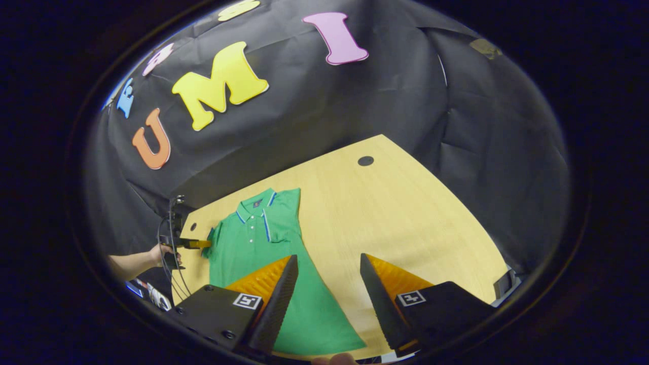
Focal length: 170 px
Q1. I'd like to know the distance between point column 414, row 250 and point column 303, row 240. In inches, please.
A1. 9.8

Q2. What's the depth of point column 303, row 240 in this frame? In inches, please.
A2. 14.4

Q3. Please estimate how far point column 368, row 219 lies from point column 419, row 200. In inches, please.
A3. 5.2

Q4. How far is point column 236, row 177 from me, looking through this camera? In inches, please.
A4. 24.8

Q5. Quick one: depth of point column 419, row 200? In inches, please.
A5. 13.1

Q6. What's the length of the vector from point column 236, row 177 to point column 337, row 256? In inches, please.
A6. 22.2

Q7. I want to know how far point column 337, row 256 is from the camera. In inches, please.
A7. 12.1

